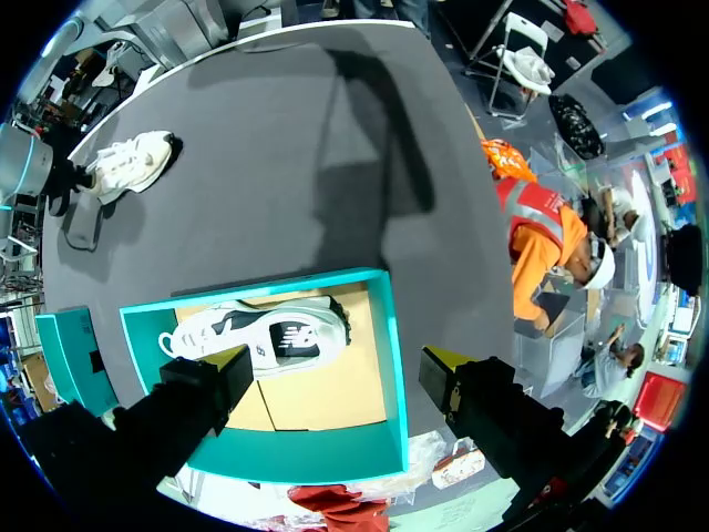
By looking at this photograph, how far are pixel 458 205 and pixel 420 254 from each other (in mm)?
115

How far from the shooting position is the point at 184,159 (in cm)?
35.6

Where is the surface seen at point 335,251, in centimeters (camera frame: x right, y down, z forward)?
(-1.6, -1.9, 36.4)

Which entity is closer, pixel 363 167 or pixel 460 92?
pixel 363 167

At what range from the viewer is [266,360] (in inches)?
10.13

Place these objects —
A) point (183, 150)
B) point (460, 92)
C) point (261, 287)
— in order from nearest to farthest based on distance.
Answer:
point (261, 287) → point (183, 150) → point (460, 92)

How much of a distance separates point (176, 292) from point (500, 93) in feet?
7.494

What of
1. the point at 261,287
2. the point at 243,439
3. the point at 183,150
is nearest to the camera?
the point at 261,287

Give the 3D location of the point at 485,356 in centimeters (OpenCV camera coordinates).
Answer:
(27.3, 18.0, 37.1)

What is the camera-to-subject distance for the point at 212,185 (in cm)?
35.8

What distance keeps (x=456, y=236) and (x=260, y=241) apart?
1.074ft

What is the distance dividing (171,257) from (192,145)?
228mm

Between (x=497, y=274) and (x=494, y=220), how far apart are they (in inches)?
4.02

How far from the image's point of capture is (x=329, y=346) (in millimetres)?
258

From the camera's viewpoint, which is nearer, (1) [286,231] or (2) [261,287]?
(2) [261,287]

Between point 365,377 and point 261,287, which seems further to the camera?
point 365,377

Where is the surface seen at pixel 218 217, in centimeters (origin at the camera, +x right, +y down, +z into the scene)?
(-21.8, -7.9, 35.9)

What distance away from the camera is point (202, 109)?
35.6cm

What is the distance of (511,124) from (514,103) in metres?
0.326

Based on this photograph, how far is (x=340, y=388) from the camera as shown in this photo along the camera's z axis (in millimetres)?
357

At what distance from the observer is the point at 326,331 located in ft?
0.855

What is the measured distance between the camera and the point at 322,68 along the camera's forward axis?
1.189 feet

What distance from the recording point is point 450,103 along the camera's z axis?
370 mm
